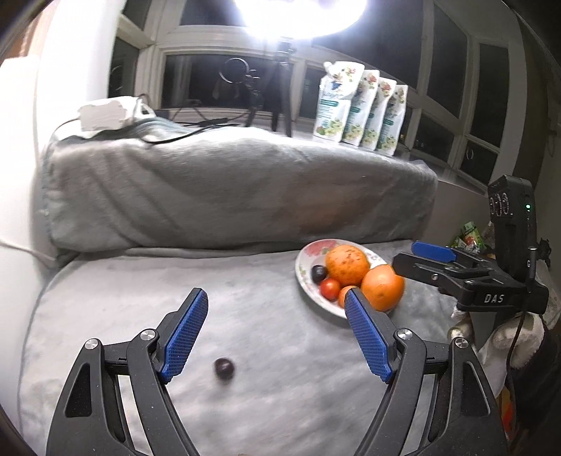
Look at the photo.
In the real scene, the point at (154,239) and the point at (181,87) are separated by 89.5 centimeters, point to point.
From where the picture was taken, the point at (98,274) is about 26.2 centimeters away.
Relative to the camera, the point at (394,321) sits at a depth of 28.2 centimeters.
Of the point at (369,280) and the point at (154,239), the one nearer the lens is the point at (369,280).
In this image, the depth of the point at (210,80) is roughly 81.7 centimeters.
